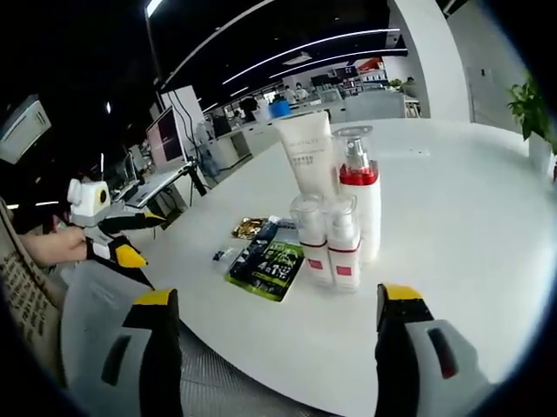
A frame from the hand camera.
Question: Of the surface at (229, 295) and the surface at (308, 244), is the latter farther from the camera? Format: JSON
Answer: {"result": false}

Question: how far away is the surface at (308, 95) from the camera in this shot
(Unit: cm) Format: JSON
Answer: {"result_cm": 406}

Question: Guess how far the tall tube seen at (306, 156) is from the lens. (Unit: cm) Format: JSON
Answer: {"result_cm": 18}

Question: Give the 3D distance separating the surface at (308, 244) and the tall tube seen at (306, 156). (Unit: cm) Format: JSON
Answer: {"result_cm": 9}

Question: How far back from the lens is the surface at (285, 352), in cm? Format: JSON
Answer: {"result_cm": 15}

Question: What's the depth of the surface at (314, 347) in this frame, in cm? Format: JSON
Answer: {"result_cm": 15}

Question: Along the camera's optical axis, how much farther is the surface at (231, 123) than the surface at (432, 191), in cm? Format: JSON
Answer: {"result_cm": 311}

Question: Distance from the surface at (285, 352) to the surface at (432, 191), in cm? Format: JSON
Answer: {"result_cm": 37}

